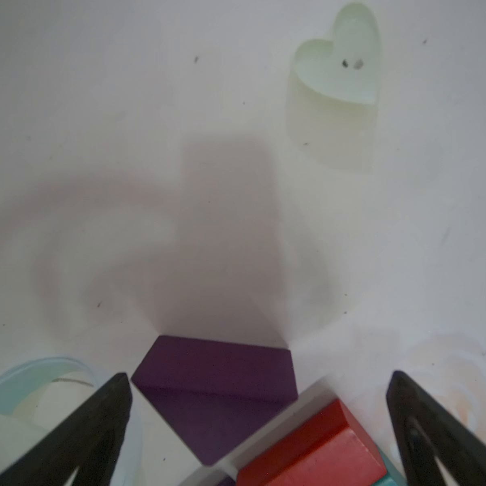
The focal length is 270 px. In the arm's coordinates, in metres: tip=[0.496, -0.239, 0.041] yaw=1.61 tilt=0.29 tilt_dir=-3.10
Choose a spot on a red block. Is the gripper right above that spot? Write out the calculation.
Red block: pixel (329, 452)
Spot straight below the gripper: (262, 380)
Gap right in the image ≈ 0.029 m
Gap up in the image ≈ -0.043 m
Image right, in the arm's axes = (cos(yaw), sin(yaw)) = (cos(1.61), sin(1.61)) = (-0.039, 0.999)
Image up, in the arm's axes = (-sin(yaw), cos(yaw)) = (-0.999, -0.039)
Move = gap right × image right + gap up × image up = 0.029 × (-0.039, 0.999) + (-0.043) × (-0.999, -0.039) = (0.042, 0.031) m
Target = tip + move = (0.496, -0.239) + (0.042, 0.031) = (0.538, -0.208) m
Length of the move = √(0.042² + 0.031²) = 0.052 m
Lined up (within 0.02 m)? 0.052 ≥ 0.02, so no
